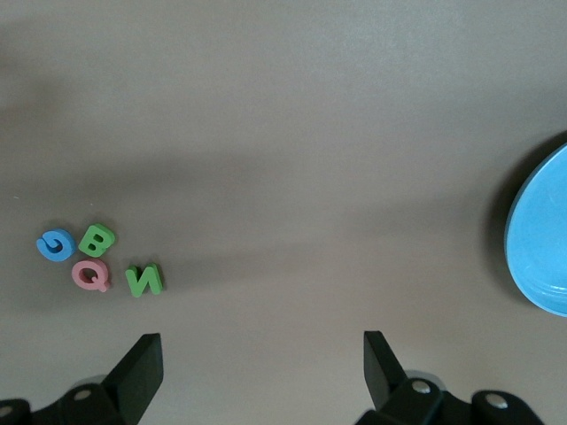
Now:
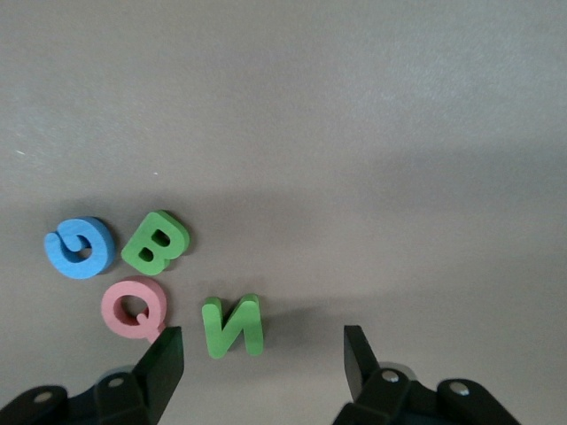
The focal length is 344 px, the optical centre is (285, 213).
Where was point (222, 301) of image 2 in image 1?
[137, 267]
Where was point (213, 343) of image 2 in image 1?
[133, 289]
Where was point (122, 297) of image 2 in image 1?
[83, 269]
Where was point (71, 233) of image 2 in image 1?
[50, 238]
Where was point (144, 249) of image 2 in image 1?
[90, 244]
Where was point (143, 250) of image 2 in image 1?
[90, 244]
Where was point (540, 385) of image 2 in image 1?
[311, 300]
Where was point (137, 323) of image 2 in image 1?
[92, 282]
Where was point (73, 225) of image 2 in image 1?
[50, 234]
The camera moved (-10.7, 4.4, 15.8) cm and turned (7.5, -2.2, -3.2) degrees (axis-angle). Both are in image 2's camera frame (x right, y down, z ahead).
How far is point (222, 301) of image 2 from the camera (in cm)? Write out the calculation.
Match in image 1: (137, 267)
Lens distortion: small
With the camera's turn undone = (137, 267) rotated by (-7.5, 2.2, 3.2) degrees = (144, 305)
Shift in x = 144 − 222 = -78 px
Pixels from centre = 144 − 285 = -141 px
Depth = (focal length × move right − pixels from centre × move ahead) ÷ shift = (344 × (-10.7) − (-141) × 15.8) ÷ (-78) = (-3680.8 − (-2227.8)) ÷ (-78) = -1453 ÷ (-78) = 18.6 cm
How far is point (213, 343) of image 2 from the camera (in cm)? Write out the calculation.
Match in image 1: (133, 289)
Lens distortion: small
With the camera's turn undone = (133, 289) rotated by (-7.5, 2.2, 3.2) degrees = (138, 328)
Shift in x = 138 − 213 = -75 px
Pixels from centre = 138 − 285 = -147 px
Depth = (focal length × move right − pixels from centre × move ahead) ÷ shift = (344 × (-10.7) − (-147) × 15.8) ÷ (-75) = (-3680.8 − (-2322.6)) ÷ (-75) = -1358.2 ÷ (-75) = 18.1 cm
